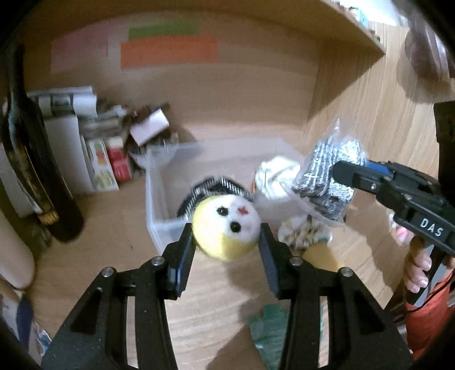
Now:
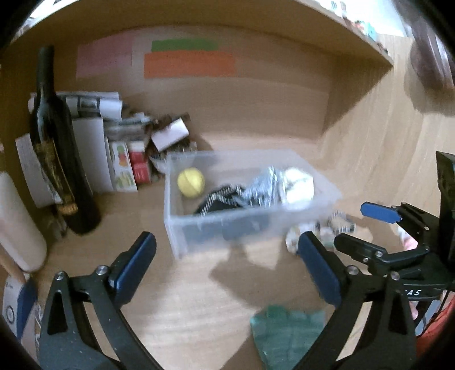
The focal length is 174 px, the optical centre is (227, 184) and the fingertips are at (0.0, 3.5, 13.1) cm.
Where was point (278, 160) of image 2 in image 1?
[264, 148]
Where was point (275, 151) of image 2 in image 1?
[260, 139]
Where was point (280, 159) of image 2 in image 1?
[266, 147]
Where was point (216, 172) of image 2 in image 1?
[199, 164]
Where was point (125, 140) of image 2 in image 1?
[102, 137]
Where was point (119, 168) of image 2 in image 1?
[98, 166]
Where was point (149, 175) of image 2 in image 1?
[130, 172]
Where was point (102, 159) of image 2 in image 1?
[79, 159]
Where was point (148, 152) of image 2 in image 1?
[127, 147]
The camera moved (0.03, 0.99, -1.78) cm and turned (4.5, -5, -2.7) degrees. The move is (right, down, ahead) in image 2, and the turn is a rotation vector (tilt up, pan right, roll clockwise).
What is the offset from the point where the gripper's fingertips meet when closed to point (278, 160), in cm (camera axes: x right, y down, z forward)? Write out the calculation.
In image 1: (264, 148)
Lens distortion: small
With the camera's turn undone = (264, 148) rotated by (-4.5, 5, 2.7) degrees = (281, 164)
Disparity in y = 164 - 160 = 4 px, too small to triangulate
Depth ≈ 35.8 cm
Right of the camera ≈ 10.9 cm
Down from the camera ≈ -5.0 cm
Offset = (right, down, depth) - fingertips = (10.9, -5.0, 35.8) - (0.0, 3.5, 13.1) = (10.9, -8.5, 22.7) cm
Is that point where the fingertips would close? no
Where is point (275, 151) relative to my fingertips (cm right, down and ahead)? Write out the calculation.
In image 1: (260, 139)
Lens distortion: small
With the camera's turn undone = (260, 139) rotated by (-4.5, 5, 2.7) degrees = (277, 154)
Disparity in y = 154 - 151 = 3 px, too small to triangulate
Depth ≈ 34.2 cm
Right of the camera ≈ 9.7 cm
Down from the camera ≈ -6.6 cm
Offset = (right, down, depth) - fingertips = (9.7, -6.6, 34.2) - (0.0, 3.5, 13.1) = (9.7, -10.1, 21.1) cm
Is that point where the fingertips would close? no
